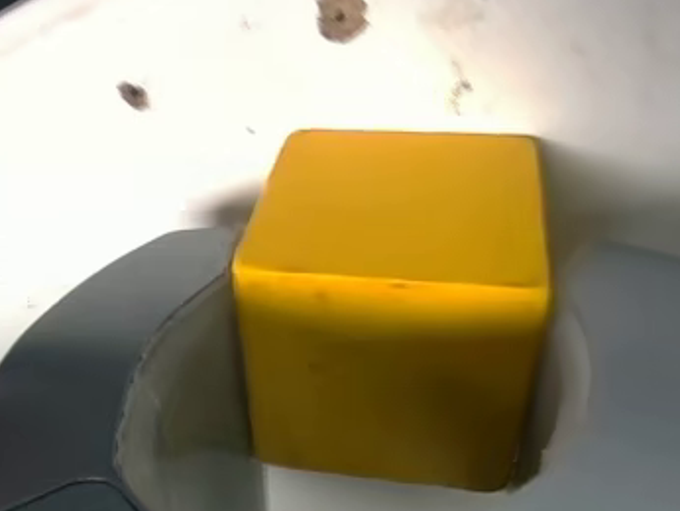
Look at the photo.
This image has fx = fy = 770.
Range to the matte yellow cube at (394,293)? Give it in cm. 9.8
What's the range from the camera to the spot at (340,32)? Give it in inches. 4.8
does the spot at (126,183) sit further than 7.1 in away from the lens nope
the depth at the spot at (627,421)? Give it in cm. 7.4
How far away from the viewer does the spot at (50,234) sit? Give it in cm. 15.3
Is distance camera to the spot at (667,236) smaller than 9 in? yep
